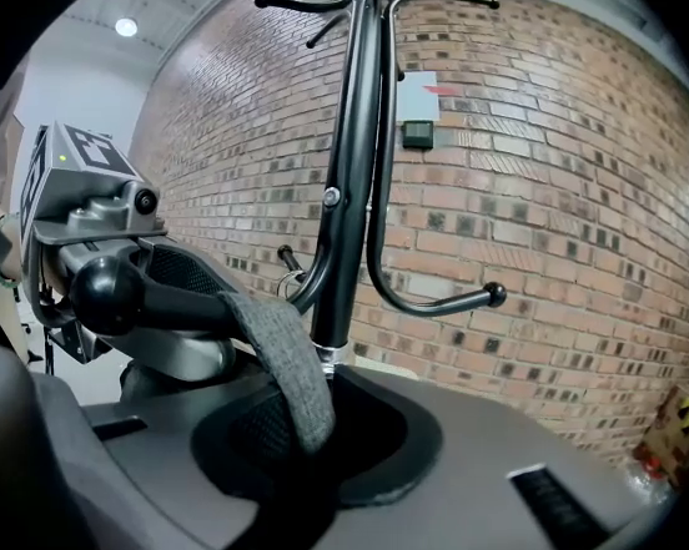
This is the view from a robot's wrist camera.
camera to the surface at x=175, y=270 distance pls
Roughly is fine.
10 cm
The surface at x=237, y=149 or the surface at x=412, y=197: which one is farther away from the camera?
The surface at x=237, y=149
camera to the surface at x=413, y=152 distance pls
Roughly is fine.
45 cm
